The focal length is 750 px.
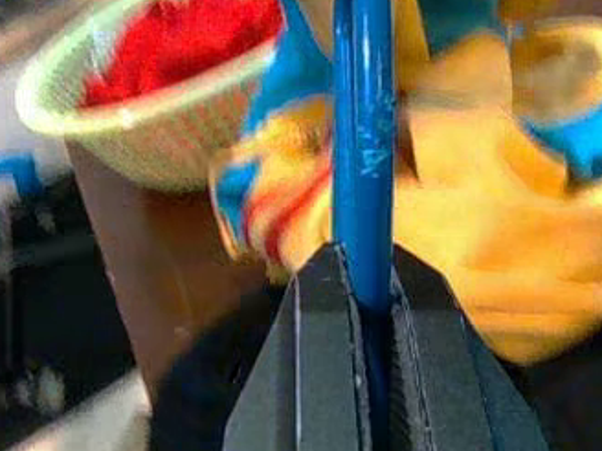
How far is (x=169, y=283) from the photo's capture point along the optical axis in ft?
1.507

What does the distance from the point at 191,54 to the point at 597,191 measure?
36.1 cm

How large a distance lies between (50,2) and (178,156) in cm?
72.5

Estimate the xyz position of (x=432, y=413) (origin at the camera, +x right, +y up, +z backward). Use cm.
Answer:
(1.3, -1.8, -7.3)

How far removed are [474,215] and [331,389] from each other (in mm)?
201

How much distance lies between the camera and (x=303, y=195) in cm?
31.2

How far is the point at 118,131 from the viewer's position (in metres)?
0.433

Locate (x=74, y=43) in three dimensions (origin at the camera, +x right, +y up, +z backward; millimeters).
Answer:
(-189, 152, -602)

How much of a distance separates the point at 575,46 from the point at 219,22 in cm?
30.9

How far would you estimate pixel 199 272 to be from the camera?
1.485 ft

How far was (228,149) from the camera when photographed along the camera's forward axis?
0.468m

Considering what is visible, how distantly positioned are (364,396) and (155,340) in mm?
363

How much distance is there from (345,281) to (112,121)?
0.365 meters

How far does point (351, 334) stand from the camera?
8.3 centimetres

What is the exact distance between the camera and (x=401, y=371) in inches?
3.18

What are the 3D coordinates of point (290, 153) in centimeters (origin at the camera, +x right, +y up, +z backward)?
(-0.5, 3.5, -35.1)

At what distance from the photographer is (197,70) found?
56.0 cm

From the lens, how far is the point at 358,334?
0.084 meters
